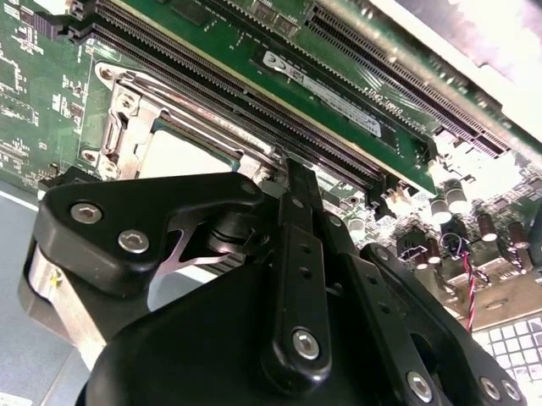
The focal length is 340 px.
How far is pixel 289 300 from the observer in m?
0.07

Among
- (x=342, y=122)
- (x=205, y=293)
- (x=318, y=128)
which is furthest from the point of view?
(x=318, y=128)

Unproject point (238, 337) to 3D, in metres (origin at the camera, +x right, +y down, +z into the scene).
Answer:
(-0.006, 0.027, 0.066)

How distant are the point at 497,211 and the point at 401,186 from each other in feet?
0.18

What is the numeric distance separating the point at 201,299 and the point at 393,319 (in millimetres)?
45

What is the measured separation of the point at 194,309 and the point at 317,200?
0.247 feet

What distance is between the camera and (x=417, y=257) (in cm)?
17.9

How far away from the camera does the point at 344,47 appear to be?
0.11m

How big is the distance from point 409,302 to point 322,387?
0.164 feet

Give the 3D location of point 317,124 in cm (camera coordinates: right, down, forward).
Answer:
(1.4, -2.3, 10.3)

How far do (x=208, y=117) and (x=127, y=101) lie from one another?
3.5 cm

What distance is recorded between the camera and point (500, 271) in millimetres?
164

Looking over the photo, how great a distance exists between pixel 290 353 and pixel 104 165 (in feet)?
0.50

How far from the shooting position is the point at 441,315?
95 mm

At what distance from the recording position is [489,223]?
156 mm

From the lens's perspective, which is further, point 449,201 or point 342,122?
point 449,201

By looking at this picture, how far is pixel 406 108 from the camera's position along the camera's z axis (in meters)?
0.13

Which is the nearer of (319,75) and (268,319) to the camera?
(268,319)

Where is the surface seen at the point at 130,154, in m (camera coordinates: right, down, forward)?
(-0.067, -0.023, 0.163)

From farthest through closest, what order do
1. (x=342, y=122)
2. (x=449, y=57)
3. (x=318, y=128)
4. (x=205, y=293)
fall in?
(x=318, y=128) → (x=342, y=122) → (x=205, y=293) → (x=449, y=57)

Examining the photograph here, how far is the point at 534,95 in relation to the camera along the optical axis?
50mm

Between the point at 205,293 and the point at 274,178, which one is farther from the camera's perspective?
the point at 274,178

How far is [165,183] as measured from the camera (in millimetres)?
95
